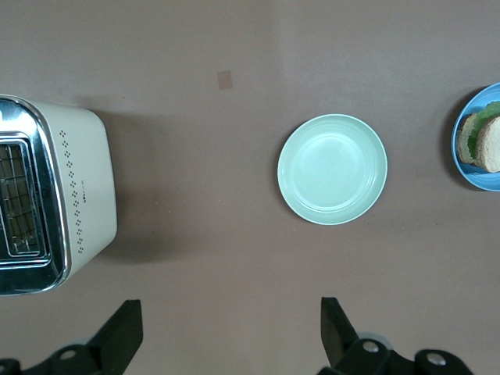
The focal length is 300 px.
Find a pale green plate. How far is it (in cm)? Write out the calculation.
Position in the image: (332, 164)
Opposite edges: (332, 114), (332, 224)
Size in pixels = 224 - 114 = 110 px
True size ≈ 19.8 cm
Distance = focal length * true size / size in pixels = 300 * 19.8 / 110 = 54.0 cm
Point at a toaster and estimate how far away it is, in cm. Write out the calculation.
Position in the image: (58, 203)
Opposite edges: (58, 105), (58, 286)
Size in pixels = 286 - 105 = 181 px
True size ≈ 24.0 cm
Distance = focal length * true size / size in pixels = 300 * 24.0 / 181 = 39.8 cm
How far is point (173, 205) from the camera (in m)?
0.56
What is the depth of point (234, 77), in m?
0.52
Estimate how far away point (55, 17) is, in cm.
49.1
